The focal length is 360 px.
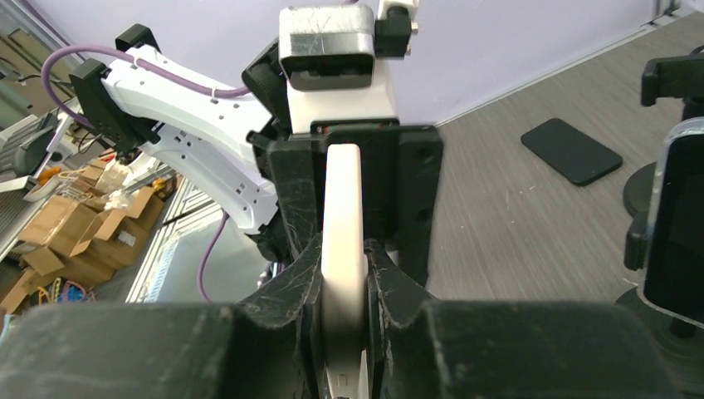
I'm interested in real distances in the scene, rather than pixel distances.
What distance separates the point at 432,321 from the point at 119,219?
331.2 centimetres

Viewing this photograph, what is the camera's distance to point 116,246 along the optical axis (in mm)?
2760

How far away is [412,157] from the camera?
17.9 cm

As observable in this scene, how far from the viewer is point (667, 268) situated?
22.0cm

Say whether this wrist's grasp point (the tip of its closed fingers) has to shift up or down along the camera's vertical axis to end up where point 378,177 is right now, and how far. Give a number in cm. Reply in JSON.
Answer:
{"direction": "up", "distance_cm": 2.9}

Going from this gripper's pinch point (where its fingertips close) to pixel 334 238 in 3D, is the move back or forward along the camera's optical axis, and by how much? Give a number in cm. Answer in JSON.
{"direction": "back", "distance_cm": 4.3}

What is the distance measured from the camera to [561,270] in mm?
441

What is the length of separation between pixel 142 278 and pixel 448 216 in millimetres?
801

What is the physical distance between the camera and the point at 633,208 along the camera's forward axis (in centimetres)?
43.5

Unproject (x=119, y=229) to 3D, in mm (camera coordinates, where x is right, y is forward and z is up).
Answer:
(-1844, 2795, -229)

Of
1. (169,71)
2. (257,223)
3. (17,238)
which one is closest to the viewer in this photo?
(169,71)

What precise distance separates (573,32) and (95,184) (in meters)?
3.856

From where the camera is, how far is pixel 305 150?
17.5 cm

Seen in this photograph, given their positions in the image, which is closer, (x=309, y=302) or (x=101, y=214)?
(x=309, y=302)

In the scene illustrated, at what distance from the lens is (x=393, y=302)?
0.078 metres

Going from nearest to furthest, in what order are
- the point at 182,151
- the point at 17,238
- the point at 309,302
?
the point at 309,302 < the point at 182,151 < the point at 17,238

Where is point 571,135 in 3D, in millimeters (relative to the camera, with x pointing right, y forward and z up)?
(340, 556, 101)

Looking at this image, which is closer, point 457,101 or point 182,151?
point 182,151

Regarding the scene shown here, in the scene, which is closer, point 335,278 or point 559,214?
point 335,278

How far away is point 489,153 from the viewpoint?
0.627 m

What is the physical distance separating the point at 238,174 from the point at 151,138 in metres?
0.119

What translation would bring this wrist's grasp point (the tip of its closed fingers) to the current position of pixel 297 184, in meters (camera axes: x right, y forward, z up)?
(-0.025, 0.031, 0.025)

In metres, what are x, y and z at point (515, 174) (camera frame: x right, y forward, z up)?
(0.257, 0.570, 0.041)

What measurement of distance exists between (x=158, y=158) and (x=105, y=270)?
2971 mm

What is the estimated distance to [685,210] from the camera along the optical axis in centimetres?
19.0

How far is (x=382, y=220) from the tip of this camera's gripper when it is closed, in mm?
55

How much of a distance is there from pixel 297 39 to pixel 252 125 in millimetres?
192
